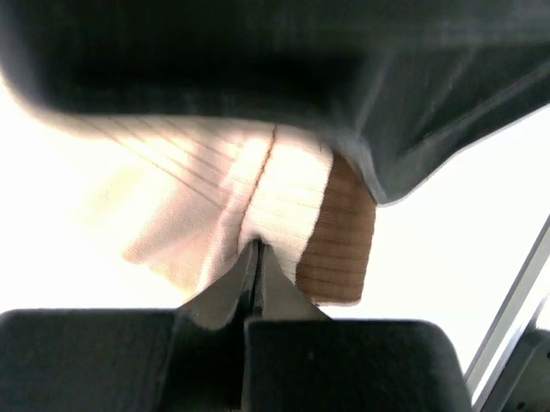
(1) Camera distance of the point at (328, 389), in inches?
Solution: 1.2 in
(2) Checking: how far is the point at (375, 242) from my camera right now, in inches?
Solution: 6.9 in
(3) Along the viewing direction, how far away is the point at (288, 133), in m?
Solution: 0.139 m
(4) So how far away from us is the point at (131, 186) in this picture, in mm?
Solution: 139 mm
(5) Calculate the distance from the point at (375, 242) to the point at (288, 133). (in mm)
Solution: 77 mm
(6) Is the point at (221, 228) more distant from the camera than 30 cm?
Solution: Nope
